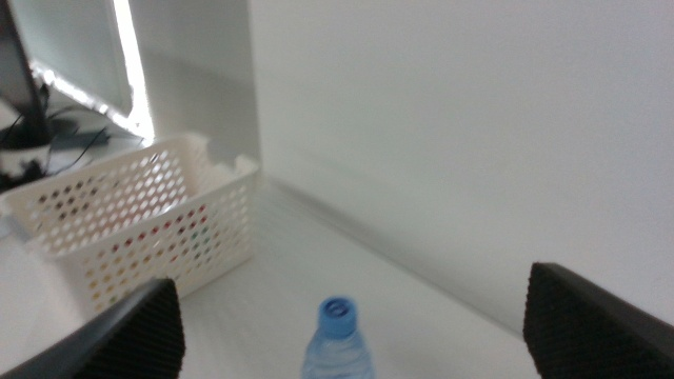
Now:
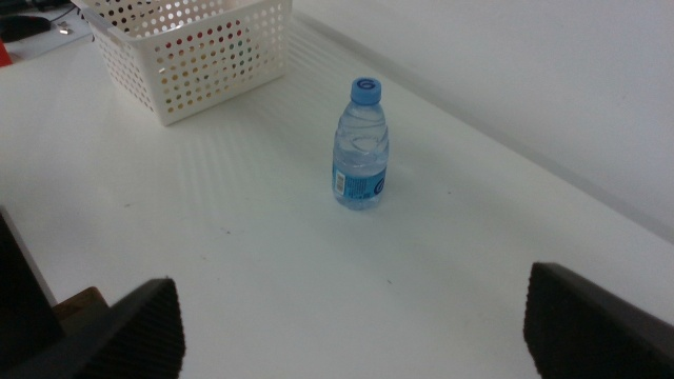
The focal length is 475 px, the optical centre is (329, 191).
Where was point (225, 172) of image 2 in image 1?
out of view
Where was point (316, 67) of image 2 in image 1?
[287, 245]
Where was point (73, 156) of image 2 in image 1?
out of view
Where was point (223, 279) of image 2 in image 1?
out of view
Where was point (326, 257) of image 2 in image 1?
out of view
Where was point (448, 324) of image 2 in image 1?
out of view
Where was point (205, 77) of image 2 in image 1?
[152, 279]
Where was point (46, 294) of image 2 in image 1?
out of view
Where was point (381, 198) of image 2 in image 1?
out of view
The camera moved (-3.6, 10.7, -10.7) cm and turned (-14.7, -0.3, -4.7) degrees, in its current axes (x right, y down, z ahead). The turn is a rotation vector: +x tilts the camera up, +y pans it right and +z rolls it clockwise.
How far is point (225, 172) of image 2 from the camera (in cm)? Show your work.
In image 1: out of view, so can't triangulate
Depth by eye: about 64.1 cm
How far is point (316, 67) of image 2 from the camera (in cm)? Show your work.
In image 1: (287, 245)
Lens distortion: small
Corrected for the turn = (287, 245) rotated by (14.7, 0.3, 4.7) degrees = (290, 119)
Disparity in y = 119 - 67 = 52 px
Pixels from centre = 119 - 191 = -72 px
Depth = (focal length * move down - pixels from centre * move ahead) / disparity = (475 * 10.7 - (-72) * (-10.7)) / 52 = (5082.5 - 770.4) / 52 = 4312.1 / 52 = 82.9 cm
